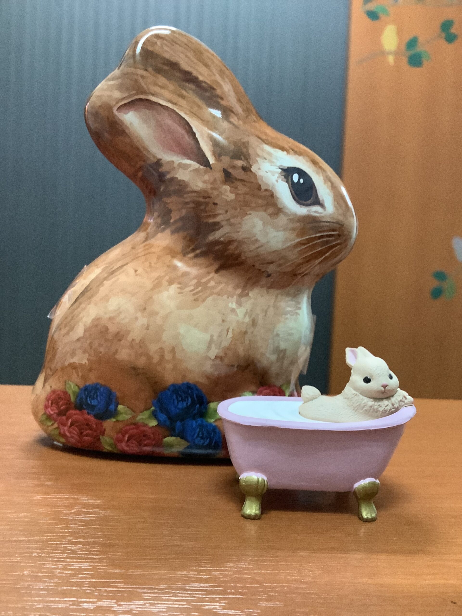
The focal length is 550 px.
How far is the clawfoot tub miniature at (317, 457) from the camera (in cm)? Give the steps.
Edges: (217, 408), (416, 412)
Actual span: about 5.4 cm
Apparent span = sqrt((416 - 217)^2 + (412 - 408)^2) = 199 px
Distance = focal length * actual span / apparent span = 550 * 5.4 / 199 = 14.9 cm
